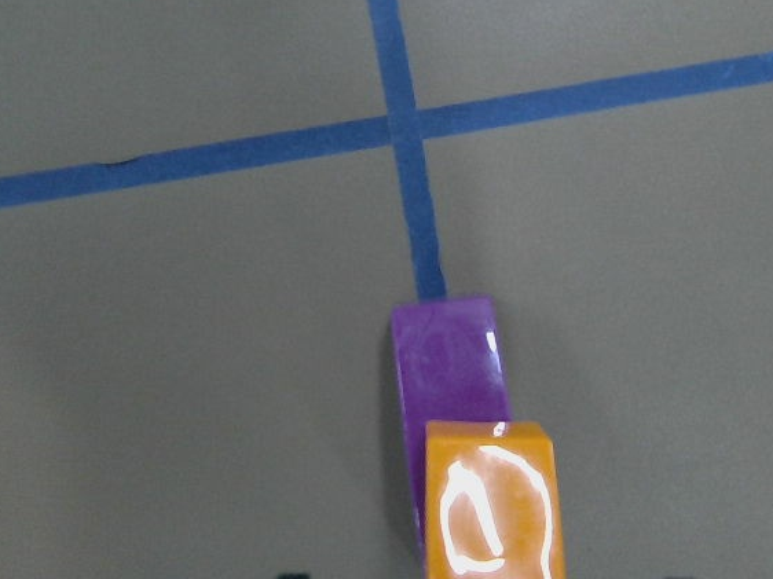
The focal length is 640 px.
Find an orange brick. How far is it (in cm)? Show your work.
Location: (493, 520)
Opposite edges: (427, 499), (557, 499)
Span in pixels = 557 - 427 = 130 px
Real span ~ 3.2 cm
Depth = focal length * real span / span in pixels = 640 * 3.2 / 130 = 15.8 cm
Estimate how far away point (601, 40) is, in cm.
21.4
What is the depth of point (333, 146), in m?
0.21
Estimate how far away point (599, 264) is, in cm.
21.4
